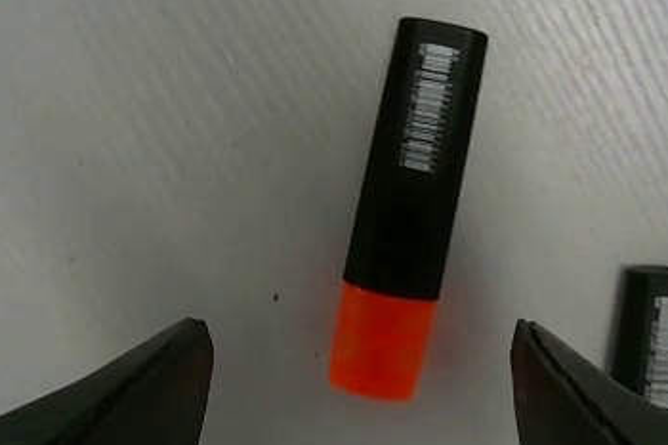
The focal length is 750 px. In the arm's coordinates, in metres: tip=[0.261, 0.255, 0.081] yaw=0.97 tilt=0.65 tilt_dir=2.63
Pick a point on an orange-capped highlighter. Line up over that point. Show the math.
Orange-capped highlighter: pixel (407, 195)
Where the gripper would land: (382, 266)
Offset right in the picture ~ 0.006 m
Offset up in the picture ~ 0.019 m
Picture right, in the arm's axes = (cos(yaw), sin(yaw)) = (cos(0.97), sin(0.97)) = (0.565, 0.825)
Picture up, in the arm's axes = (-sin(yaw), cos(yaw)) = (-0.825, 0.565)
Move = offset right * picture right + offset up * picture up = 0.006 * (0.565, 0.825) + 0.019 * (-0.825, 0.565) = (-0.012, 0.016) m
Goal = tip + move = (0.261, 0.255) + (-0.012, 0.016) = (0.249, 0.271) m
Distance to move = sqrt((-0.012)**2 + 0.016**2) = 0.02000 m
Lined up to begin with (within 0.02 m)? 0.02000 >= 0.02, so no
